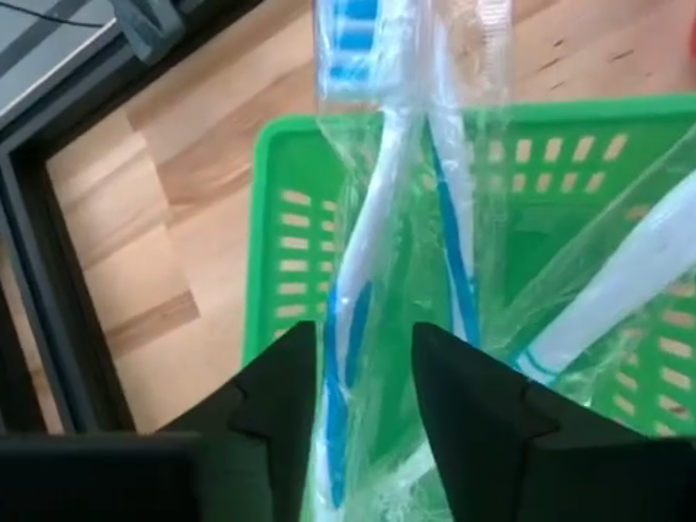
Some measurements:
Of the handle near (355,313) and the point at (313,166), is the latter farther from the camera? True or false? True.
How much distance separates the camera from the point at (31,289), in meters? About 0.21 meters.
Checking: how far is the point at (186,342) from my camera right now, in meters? About 0.20 meters.
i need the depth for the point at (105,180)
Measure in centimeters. About 22 centimeters.
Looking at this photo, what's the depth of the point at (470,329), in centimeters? About 11 centimeters.
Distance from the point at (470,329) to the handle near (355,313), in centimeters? About 3 centimeters.
